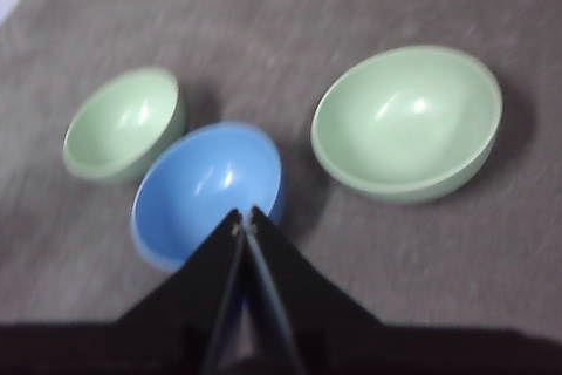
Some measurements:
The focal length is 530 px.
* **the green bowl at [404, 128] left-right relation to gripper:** right
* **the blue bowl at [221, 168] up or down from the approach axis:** down
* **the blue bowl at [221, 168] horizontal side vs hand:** left
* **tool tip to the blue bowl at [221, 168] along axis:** 32.8 centimetres
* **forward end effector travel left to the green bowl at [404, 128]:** 28.7 centimetres
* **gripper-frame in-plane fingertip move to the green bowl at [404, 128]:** 13.1 centimetres right and 9.1 centimetres down
